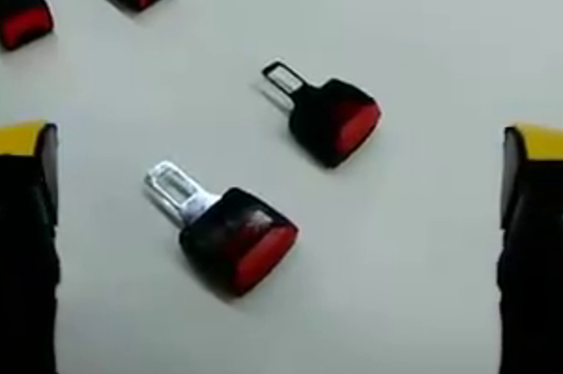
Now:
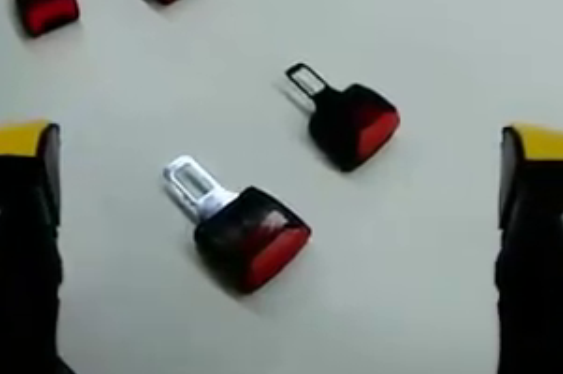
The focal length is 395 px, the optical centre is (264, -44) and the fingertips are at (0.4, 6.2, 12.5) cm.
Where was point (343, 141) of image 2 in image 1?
[324, 137]
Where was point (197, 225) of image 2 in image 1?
[182, 229]
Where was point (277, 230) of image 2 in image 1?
[263, 230]
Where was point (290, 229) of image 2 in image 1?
[276, 228]
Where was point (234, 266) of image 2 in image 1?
[222, 268]
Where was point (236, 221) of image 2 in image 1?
[220, 223]
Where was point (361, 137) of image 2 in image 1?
[343, 132]
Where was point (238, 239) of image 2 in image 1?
[222, 240]
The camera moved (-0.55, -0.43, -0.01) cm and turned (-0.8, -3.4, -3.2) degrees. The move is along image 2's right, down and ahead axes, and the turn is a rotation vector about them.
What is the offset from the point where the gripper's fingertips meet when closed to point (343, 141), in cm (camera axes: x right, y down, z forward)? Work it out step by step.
In image 1: (324, 137)
Lens distortion: too large to triangulate
Estimated depth ~ 22.2 cm
Right of the camera ~ 4.8 cm
Down from the camera ~ 11.4 cm
Offset = (right, down, depth) - fingertips = (4.8, 11.4, 22.2) - (0.4, 6.2, 12.5) = (4.4, 5.2, 9.7) cm
Between the fingers? no
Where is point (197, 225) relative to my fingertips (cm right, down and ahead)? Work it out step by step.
In image 1: (182, 229)
Lens distortion: too large to triangulate
Estimated depth ~ 17.0 cm
Right of the camera ~ -3.5 cm
Down from the camera ~ 14.1 cm
Offset = (right, down, depth) - fingertips = (-3.5, 14.1, 17.0) - (0.4, 6.2, 12.5) = (-3.9, 7.9, 4.5) cm
Between the fingers? no
